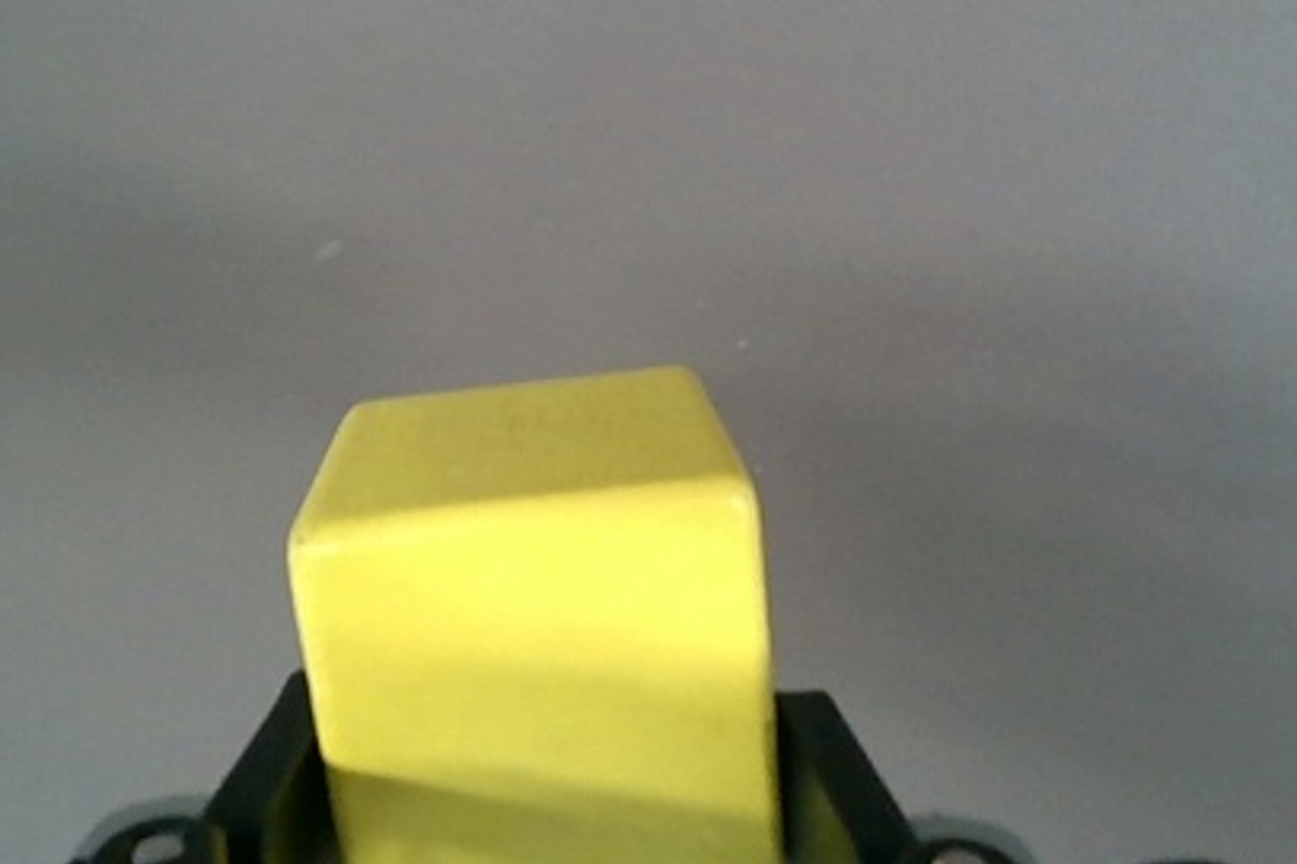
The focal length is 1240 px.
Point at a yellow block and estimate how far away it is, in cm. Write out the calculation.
Pixel: (527, 562)
Opposite edges: (311, 675), (767, 623)
Apparent size = √((767 - 311)² + (675 - 623)²) = 459 px
Physical size ≈ 4.8 cm
Distance from the camera = focal length × physical size / apparent size = 1240 × 4.8 / 459 = 13.0 cm
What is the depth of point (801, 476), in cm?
32.8
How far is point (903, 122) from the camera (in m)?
0.304
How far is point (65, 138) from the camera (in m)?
0.315
